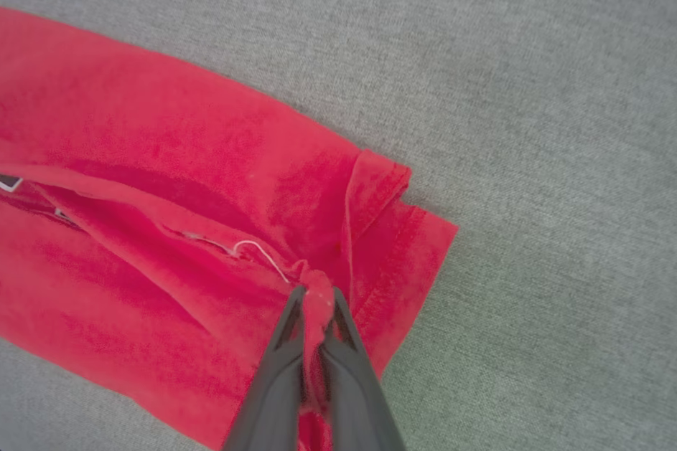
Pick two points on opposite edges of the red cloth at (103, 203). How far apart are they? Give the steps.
True size ≈ 15.1 cm
Endpoints: (28, 350), (178, 60)
Apparent size = √((178 - 28)² + (350 - 60)²) = 326 px
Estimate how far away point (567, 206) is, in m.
0.128
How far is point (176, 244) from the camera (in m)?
0.146
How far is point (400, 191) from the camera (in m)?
0.128
